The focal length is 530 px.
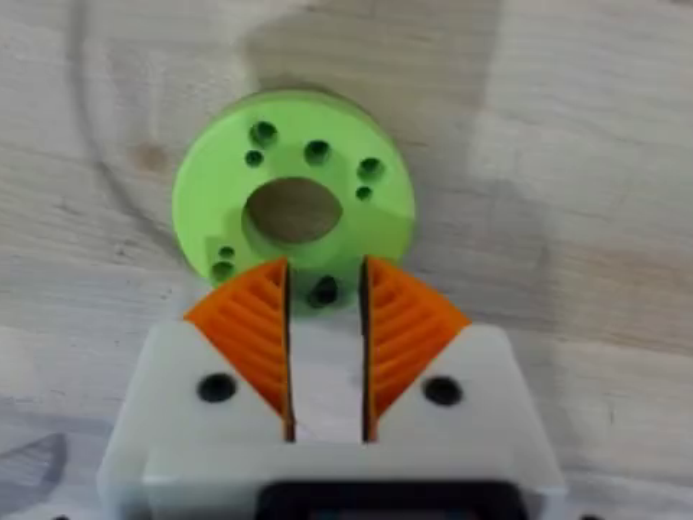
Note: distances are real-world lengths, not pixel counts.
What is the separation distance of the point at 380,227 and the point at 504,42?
0.250 ft

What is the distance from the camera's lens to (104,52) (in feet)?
0.587

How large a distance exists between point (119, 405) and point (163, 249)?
100mm

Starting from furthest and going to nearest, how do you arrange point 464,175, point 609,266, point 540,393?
point 540,393
point 609,266
point 464,175

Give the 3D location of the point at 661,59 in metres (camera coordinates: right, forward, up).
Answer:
(0.109, 0.189, 0.070)

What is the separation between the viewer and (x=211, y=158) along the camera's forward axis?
17.9 centimetres

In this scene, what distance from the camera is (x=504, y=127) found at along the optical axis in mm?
199

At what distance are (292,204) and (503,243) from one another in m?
0.089

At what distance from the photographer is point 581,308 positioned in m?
0.243

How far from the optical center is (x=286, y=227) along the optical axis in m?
0.215

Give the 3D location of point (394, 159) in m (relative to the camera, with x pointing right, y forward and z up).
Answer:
(0.016, 0.183, 0.035)

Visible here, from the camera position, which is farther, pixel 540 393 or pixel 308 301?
pixel 540 393

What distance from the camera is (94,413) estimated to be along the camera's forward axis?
0.883 feet

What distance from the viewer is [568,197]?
0.215 meters

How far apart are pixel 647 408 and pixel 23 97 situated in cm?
31.5

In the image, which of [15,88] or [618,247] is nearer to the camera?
[15,88]

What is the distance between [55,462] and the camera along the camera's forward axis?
28.9cm

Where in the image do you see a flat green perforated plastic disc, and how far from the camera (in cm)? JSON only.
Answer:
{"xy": [293, 195], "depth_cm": 20.8}
